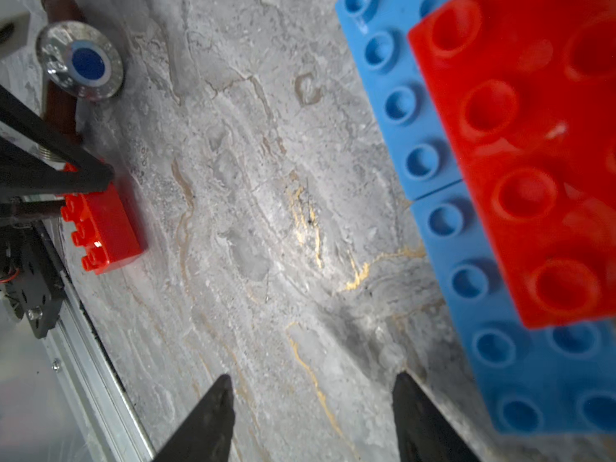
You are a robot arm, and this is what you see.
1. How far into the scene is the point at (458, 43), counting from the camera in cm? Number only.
5.7
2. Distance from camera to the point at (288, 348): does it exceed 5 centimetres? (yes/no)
yes
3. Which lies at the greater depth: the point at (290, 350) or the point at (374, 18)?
point at (290, 350)
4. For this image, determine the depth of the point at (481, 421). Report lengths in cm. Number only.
9.4
